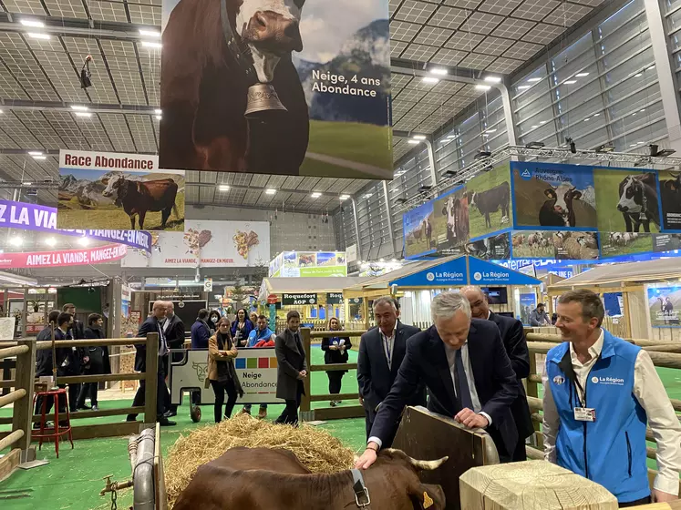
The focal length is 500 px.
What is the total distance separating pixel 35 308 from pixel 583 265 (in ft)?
58.8

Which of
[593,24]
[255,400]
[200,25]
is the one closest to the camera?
[200,25]

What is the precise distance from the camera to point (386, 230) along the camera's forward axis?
98.9 feet

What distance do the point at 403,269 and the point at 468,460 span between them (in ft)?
36.5

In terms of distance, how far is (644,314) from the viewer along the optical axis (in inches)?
543

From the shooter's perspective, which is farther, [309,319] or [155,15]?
[309,319]

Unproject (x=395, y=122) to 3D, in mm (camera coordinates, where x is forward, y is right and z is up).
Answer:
(21469, 2354, 5707)

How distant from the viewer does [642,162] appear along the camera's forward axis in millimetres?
12766

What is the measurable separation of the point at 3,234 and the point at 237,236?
1439 centimetres

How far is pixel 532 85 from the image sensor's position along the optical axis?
675 inches

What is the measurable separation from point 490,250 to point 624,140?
507 centimetres

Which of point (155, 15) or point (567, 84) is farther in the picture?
point (567, 84)

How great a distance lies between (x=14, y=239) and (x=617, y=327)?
31.7 m

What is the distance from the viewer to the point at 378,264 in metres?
25.4

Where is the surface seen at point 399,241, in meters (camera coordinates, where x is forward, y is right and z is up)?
(27.91, 3.31, 0.74)

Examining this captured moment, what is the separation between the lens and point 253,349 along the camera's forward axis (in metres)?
7.98

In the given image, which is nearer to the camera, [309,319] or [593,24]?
[593,24]

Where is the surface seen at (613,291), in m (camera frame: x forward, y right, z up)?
(14.17, 7.77, -1.05)

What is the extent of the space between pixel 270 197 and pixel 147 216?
25.8 m

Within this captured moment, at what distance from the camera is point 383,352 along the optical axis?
4195 mm

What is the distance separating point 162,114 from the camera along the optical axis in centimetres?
395

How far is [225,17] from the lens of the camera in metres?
4.10

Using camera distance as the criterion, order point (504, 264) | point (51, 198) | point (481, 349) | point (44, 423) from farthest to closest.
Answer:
point (51, 198), point (504, 264), point (44, 423), point (481, 349)
